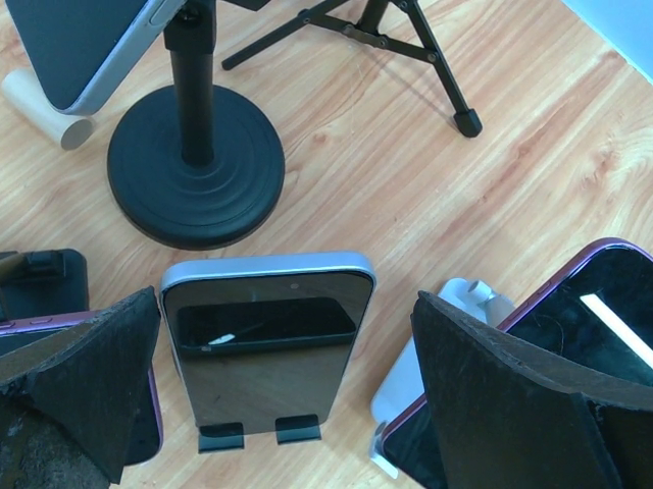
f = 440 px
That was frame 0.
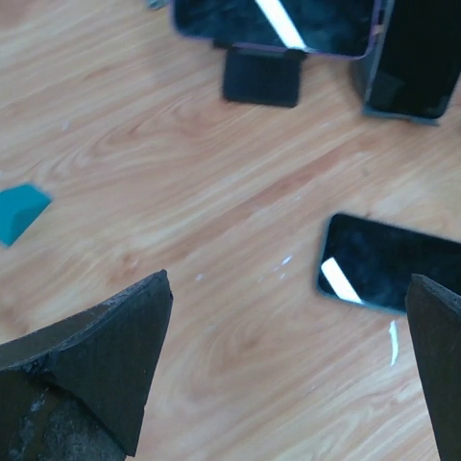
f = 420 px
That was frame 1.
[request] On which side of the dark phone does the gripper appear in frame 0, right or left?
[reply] left
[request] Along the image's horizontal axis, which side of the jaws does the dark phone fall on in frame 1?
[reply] right
